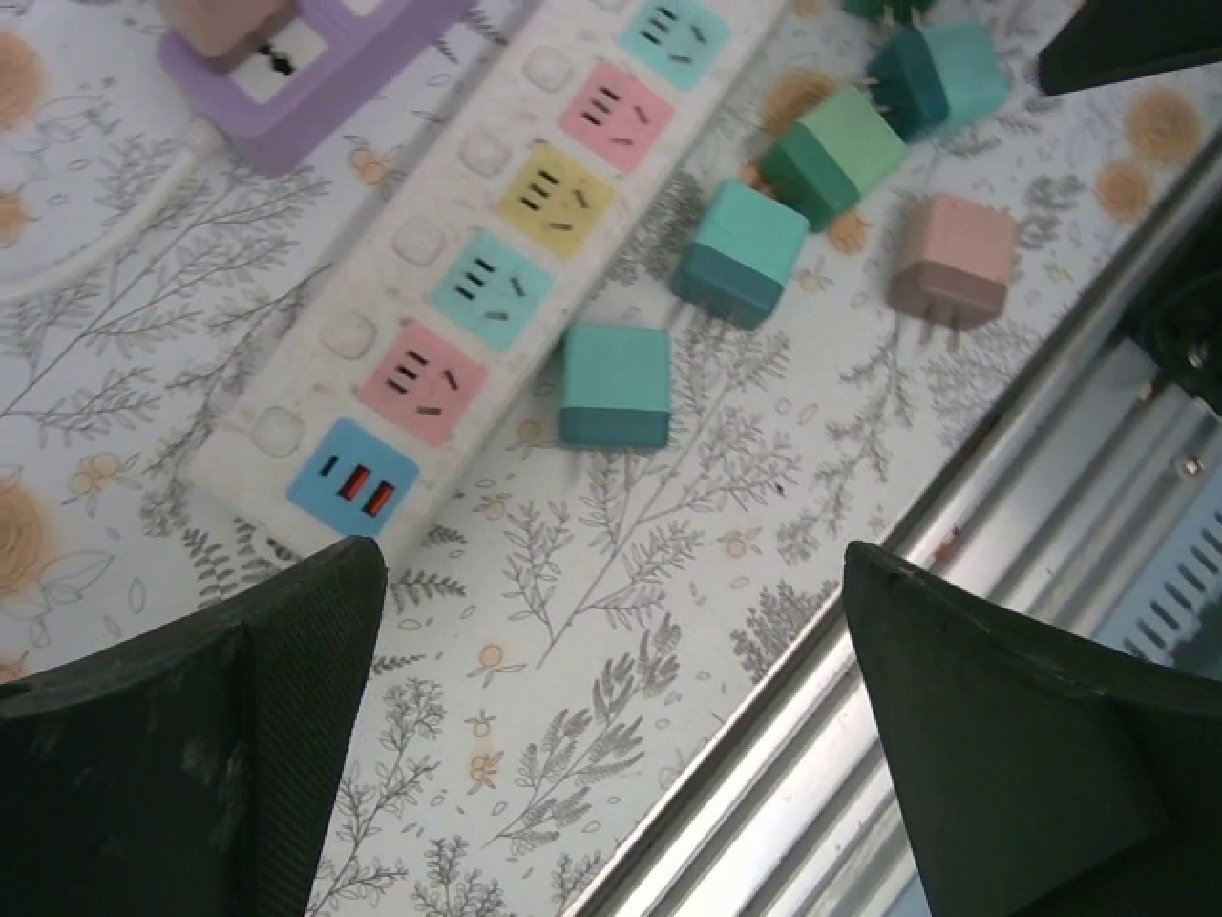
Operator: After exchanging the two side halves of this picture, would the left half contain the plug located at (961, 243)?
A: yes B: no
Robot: A: yes
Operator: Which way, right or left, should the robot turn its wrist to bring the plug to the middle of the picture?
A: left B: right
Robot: B: right
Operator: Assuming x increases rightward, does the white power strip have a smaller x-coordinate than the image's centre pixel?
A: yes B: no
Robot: A: yes
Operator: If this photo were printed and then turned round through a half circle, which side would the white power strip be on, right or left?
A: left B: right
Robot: B: right
